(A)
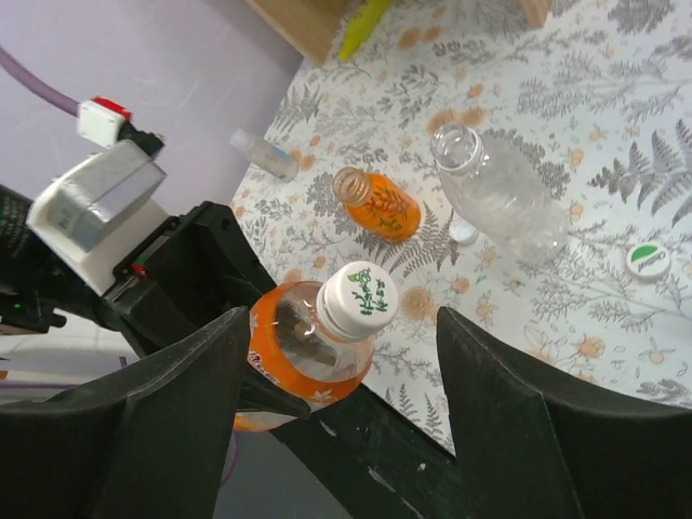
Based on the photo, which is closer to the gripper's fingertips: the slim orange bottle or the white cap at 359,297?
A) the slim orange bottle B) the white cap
B
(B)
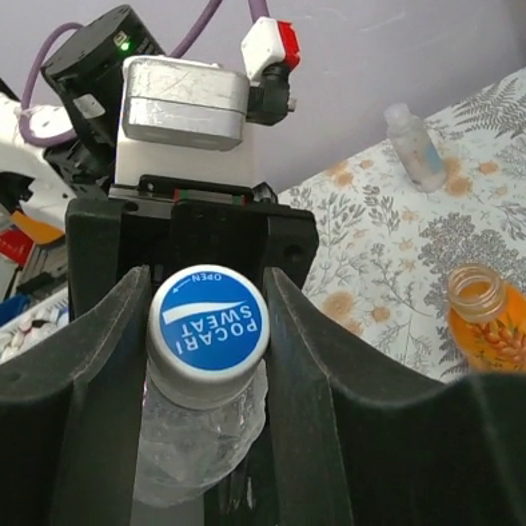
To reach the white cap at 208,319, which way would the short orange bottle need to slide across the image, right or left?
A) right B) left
B
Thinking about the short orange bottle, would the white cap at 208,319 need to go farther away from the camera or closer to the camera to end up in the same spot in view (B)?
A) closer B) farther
B
